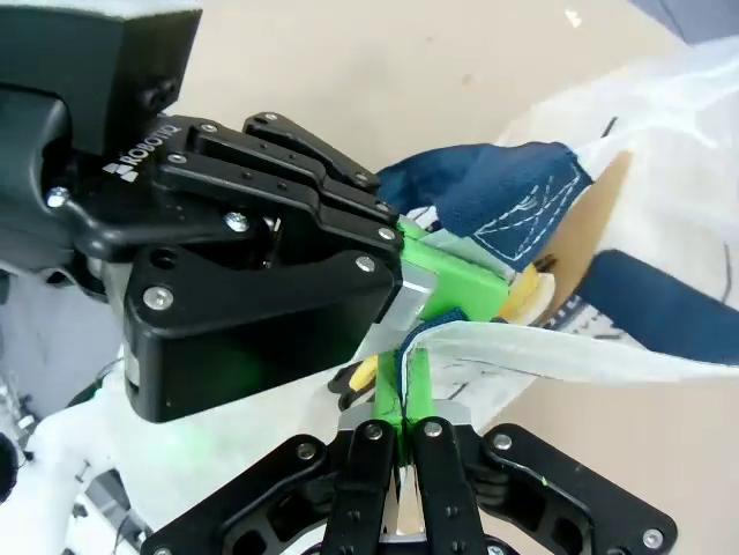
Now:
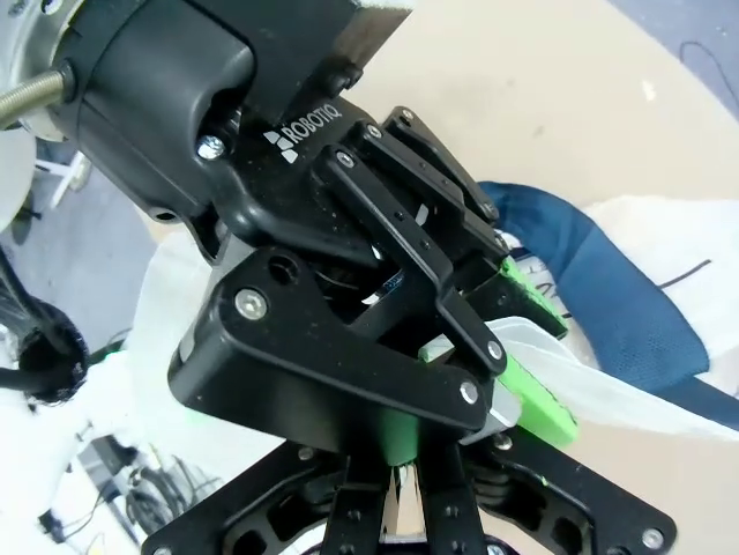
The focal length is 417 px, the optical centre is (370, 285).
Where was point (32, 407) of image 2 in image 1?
[29, 457]
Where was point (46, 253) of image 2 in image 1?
[28, 309]
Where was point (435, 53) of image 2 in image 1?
[349, 25]
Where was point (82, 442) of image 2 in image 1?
[83, 483]
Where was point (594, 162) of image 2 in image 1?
[528, 98]
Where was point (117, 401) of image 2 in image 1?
[110, 436]
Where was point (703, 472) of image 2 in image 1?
[711, 395]
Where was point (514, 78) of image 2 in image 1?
[432, 31]
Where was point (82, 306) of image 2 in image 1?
[73, 354]
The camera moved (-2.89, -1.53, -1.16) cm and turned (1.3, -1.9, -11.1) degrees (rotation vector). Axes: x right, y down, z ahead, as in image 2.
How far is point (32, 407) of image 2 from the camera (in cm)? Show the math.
Match in image 1: (29, 457)
Lens distortion: too large to triangulate
Depth ≈ 41.6 cm
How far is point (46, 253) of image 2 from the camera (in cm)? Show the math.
Match in image 1: (28, 309)
Lens distortion: too large to triangulate
Depth ≈ 209.9 cm
